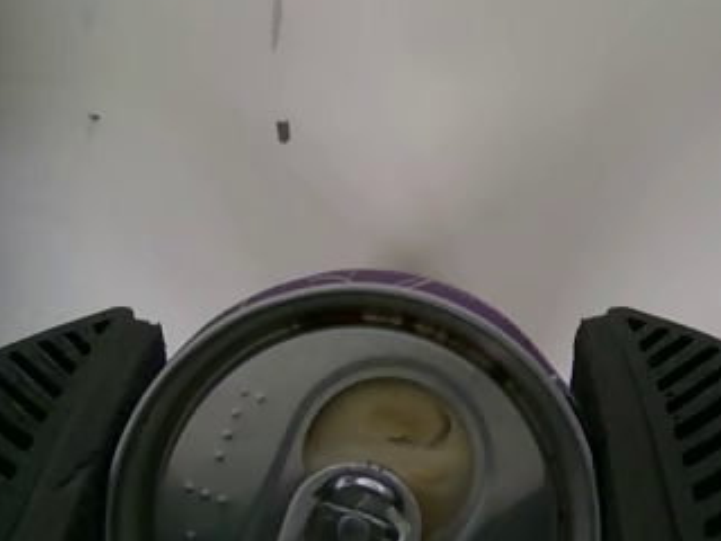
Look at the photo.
Tell me the distance between the camera and the spot at pixel 665,188. [centimeters] The depth of the spot at pixel 665,188 is 25.8 centimeters.
Which of the spot at pixel 66,508 and the spot at pixel 546,158 is the camera farther from? Ranking the spot at pixel 66,508 and the spot at pixel 546,158 by depth, the farther comes out as the spot at pixel 546,158.
Depth-wise, the spot at pixel 21,524 or the spot at pixel 490,226: which comes first? The spot at pixel 21,524 and the spot at pixel 490,226 differ in depth, and the closer of them is the spot at pixel 21,524.
How far does the spot at pixel 120,197 sit from the spot at pixel 546,158 in centimeters? Going straight from the spot at pixel 546,158 to the spot at pixel 120,197 covers 12.9 centimeters.
how far the spot at pixel 21,524 from the spot at pixel 490,226
[centimeters] Measured point to point, the spot at pixel 21,524 and the spot at pixel 490,226 are 19.2 centimeters apart.
Less than 10 centimeters between the lens and the spot at pixel 120,197? Return a boolean. False
